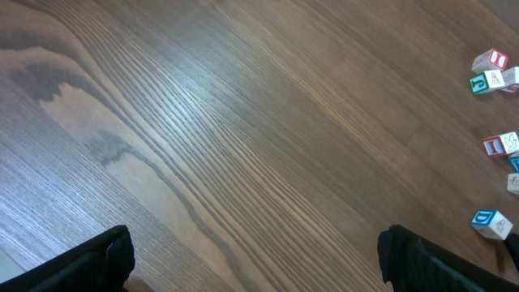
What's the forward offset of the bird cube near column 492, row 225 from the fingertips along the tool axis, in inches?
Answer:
8 in
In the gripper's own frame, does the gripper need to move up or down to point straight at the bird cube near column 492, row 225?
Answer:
down
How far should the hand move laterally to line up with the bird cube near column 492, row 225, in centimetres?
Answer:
right: 33 cm
